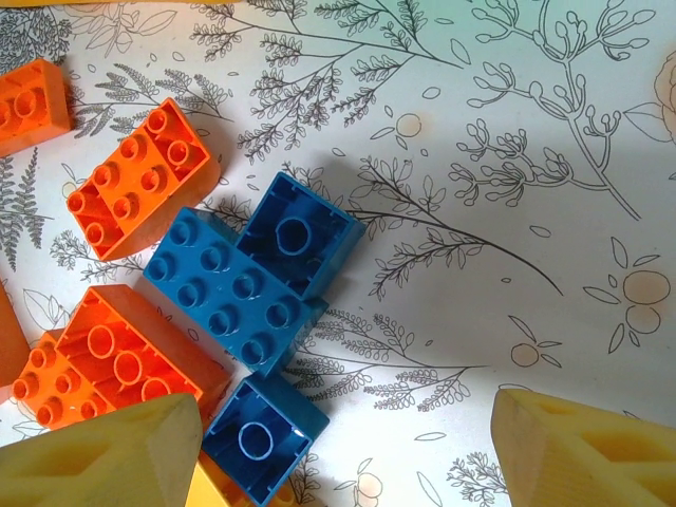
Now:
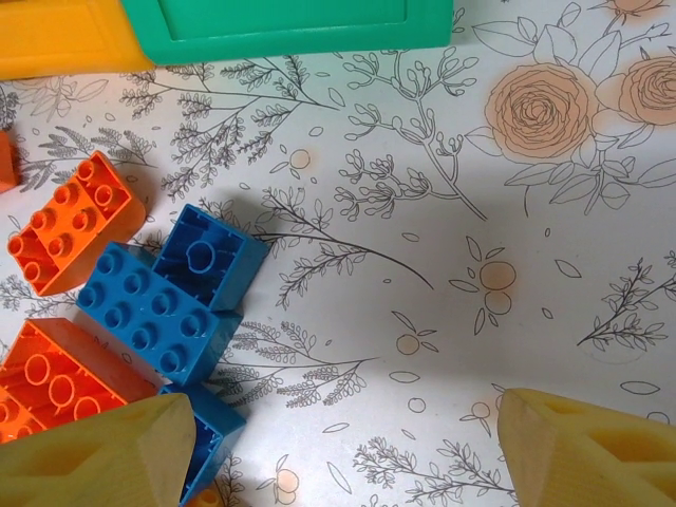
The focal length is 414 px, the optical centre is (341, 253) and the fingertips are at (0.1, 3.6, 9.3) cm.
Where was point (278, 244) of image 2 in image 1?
[376, 224]
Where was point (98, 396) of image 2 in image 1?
[168, 378]
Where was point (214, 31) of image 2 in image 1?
out of view
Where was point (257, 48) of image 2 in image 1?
out of view
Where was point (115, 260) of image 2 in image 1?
[190, 229]
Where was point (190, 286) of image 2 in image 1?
[275, 267]
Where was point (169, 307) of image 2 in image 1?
[254, 291]
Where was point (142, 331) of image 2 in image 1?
[220, 314]
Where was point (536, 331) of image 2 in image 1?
out of view
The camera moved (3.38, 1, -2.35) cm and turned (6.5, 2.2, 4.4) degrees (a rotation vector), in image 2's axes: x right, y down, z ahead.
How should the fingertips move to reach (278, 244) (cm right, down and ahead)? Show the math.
Match in image 1: (376, 224)
Lens distortion: small
Without the rotation = (376, 224) rotated by (-6.5, -2.2, -4.4) degrees = (359, 269)
Shift in x = 359 − 278 = 81 px
Pixels from centre = 359 − 341 = 18 px
Depth = (focal length × move right − pixels from centre × move ahead) / shift = (414 × 3.38 − 18 × (-2.35)) / 81 = (1399.32 − (-42.3)) / 81 = 1441.62 / 81 = 17.8 cm
Right of the camera = (x − centre x) × depth / focal length = (278 − 341) × 17.8 / 414 = -2.7 cm
Down from the camera = (y − centre y) × depth / focal length = (244 − 253) × 17.8 / 414 = -0.4 cm
Offset = (right, down, depth) − fingertips = (-2.7, -0.4, 17.8) − (0.1, 3.6, 9.3) = (-2.8, -4.0, 8.5) cm
Between the fingers? no
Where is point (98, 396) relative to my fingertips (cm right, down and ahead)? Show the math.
Match in image 1: (168, 378)
Lens distortion: small
Without the rotation = (168, 378) rotated by (-6.5, -2.2, -4.4) degrees = (153, 449)
Shift in x = 153 − 98 = 55 px
Pixels from centre = 153 − 341 = -188 px
Depth = (focal length × move right − pixels from centre × move ahead) / shift = (414 × 3.38 − (-188) × (-2.35)) / 55 = (1399.32 − 441.8) / 55 = 957.52 / 55 = 17.4 cm
Right of the camera = (x − centre x) × depth / focal length = (98 − 341) × 17.4 / 414 = -10.2 cm
Down from the camera = (y − centre y) × depth / focal length = (396 − 253) × 17.4 / 414 = 6.0 cm
Offset = (right, down, depth) − fingertips = (-10.2, 6.0, 17.4) − (0.1, 3.6, 9.3) = (-10.3, 2.4, 8.1) cm
Between the fingers? no
